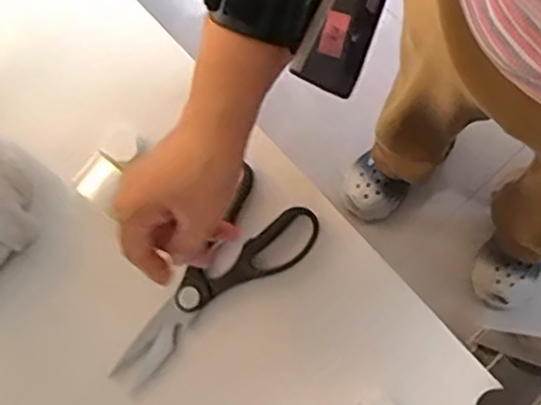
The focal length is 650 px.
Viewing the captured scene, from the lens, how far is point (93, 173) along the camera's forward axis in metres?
0.51

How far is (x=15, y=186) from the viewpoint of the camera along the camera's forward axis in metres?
0.54

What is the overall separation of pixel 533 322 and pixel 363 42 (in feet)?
2.98

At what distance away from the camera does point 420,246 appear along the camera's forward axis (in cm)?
124.6

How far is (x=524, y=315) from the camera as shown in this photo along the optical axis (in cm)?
111.5

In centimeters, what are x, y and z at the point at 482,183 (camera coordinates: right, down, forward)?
(42.1, -3.7, 124.3)

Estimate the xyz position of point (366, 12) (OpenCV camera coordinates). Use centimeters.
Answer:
(5.3, -10.4, 35.1)

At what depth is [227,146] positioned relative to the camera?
386 millimetres

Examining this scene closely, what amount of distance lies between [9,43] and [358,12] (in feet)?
1.30

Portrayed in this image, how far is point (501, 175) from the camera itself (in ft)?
4.07

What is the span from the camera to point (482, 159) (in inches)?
48.89

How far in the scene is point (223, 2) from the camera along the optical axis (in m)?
0.36

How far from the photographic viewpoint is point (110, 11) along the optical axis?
0.62 m

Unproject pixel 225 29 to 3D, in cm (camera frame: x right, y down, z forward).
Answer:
(-2.2, -9.5, 36.5)

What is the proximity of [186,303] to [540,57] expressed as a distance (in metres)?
0.32
